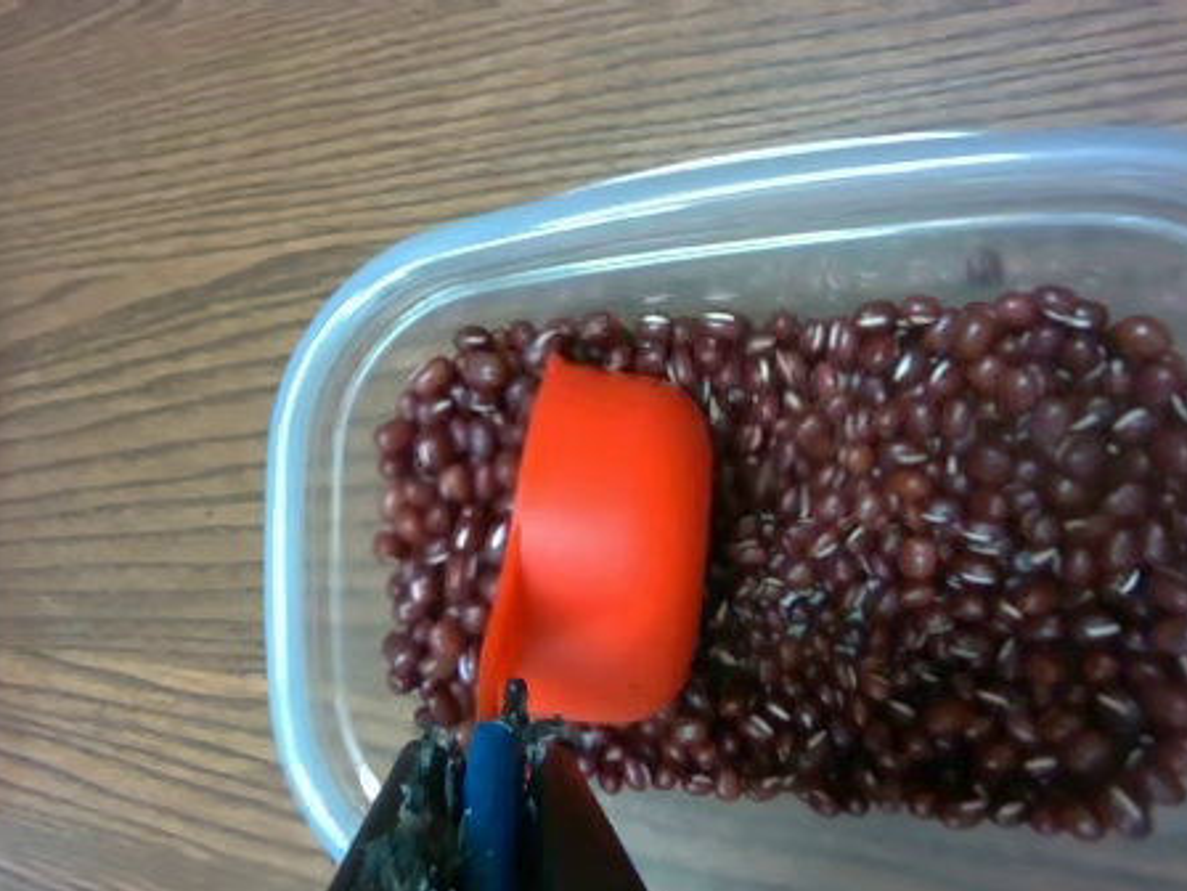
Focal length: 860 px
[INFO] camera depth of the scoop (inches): 5
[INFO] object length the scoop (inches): 2
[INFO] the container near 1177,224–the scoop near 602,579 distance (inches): 3
